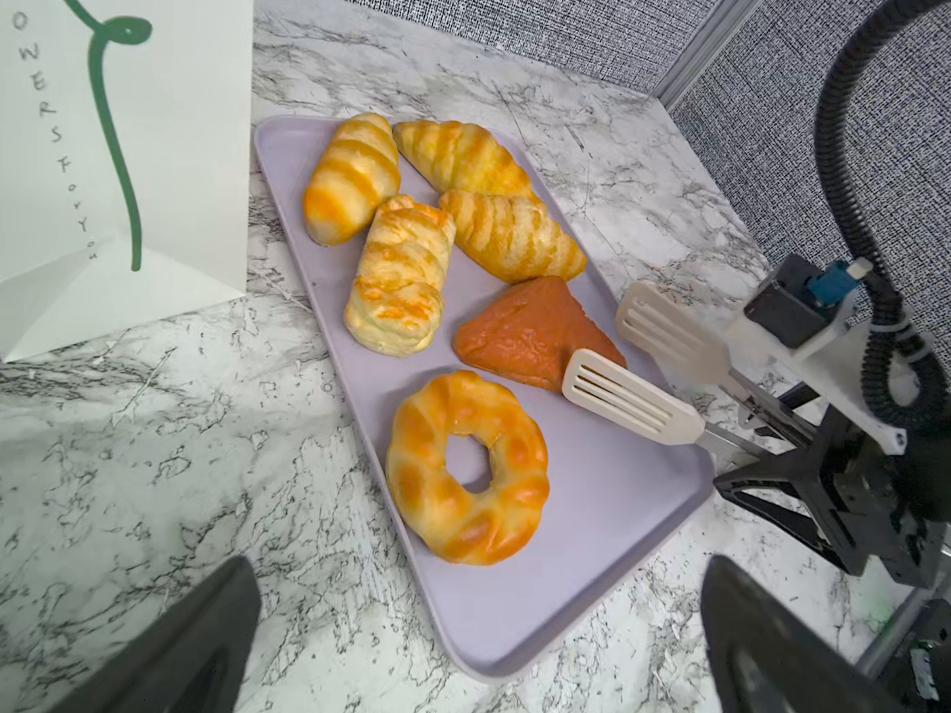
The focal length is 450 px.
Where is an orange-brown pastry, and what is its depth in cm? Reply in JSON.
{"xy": [521, 339], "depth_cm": 31.4}
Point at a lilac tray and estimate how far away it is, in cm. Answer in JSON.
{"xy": [629, 486], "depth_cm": 33.7}
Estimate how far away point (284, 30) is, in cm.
42.5
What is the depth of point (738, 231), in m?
0.664
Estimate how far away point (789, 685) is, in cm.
6.7
